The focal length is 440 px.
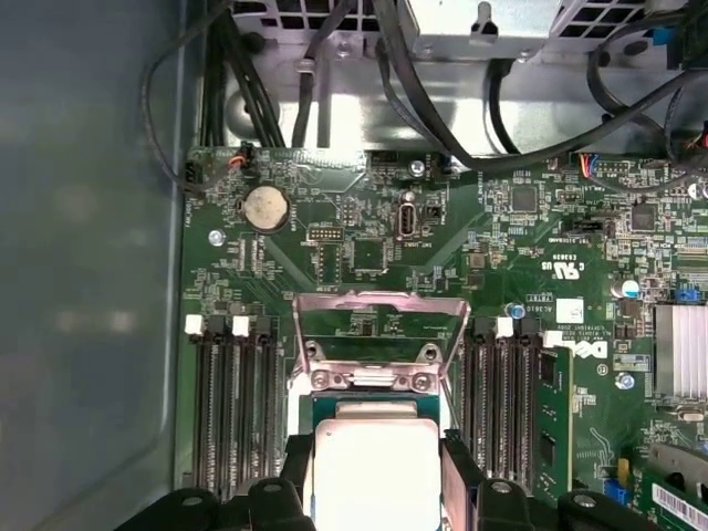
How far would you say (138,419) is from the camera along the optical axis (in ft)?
0.571

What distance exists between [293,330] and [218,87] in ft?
0.432

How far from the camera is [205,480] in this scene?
201mm

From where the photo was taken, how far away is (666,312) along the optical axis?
0.202 metres

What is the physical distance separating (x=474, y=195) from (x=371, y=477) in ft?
0.440

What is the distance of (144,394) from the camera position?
0.178 m

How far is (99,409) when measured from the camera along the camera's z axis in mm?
145

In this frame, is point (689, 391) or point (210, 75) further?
point (210, 75)

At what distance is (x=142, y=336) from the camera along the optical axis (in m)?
0.176

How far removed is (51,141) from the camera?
0.374 feet

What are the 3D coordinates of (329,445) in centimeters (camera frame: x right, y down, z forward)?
(-0.8, 5.9, 14.7)

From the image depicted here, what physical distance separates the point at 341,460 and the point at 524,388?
10.0 cm

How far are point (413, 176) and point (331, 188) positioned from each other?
0.040 metres

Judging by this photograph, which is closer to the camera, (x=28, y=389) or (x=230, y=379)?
(x=28, y=389)

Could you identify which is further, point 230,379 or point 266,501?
point 230,379

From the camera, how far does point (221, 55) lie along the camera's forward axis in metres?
0.227

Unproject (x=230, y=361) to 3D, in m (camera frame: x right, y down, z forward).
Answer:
(-0.056, 0.042, 0.202)

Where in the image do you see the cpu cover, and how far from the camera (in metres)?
(376, 315), 0.207 metres
